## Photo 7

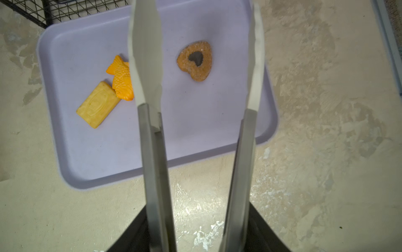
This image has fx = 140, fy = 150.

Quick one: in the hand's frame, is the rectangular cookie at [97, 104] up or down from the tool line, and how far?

Approximately 0.021 m up.

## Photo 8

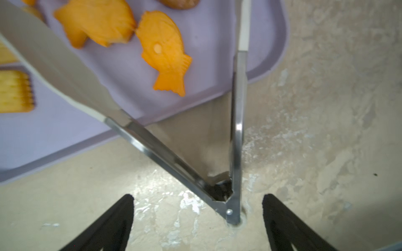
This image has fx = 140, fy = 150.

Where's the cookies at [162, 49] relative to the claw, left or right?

For the cookies at [162, 49], it's left.

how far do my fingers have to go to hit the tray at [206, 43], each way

0.006 m to the right, 0.092 m up and 0.083 m forward, relative to the hand.

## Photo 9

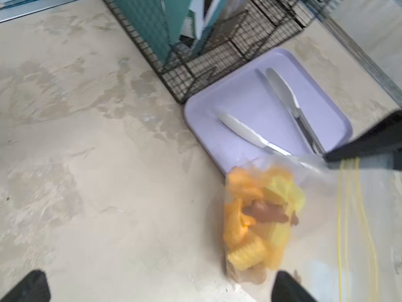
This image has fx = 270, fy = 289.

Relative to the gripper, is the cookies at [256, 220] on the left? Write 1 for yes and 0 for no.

0

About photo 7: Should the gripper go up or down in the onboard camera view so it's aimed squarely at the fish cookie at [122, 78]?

Up, in the image.

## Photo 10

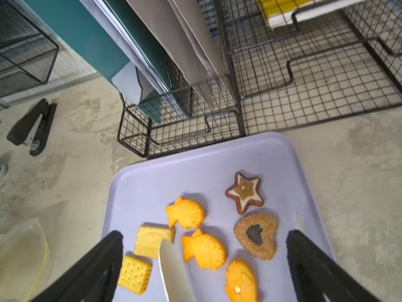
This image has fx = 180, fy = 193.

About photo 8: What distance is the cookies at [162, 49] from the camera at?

Its depth is about 0.112 m.

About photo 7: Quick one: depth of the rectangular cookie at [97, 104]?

Somewhere near 0.204 m.

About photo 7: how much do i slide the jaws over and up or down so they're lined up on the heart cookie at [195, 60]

Shift it 0.007 m to the left and 0.074 m up.

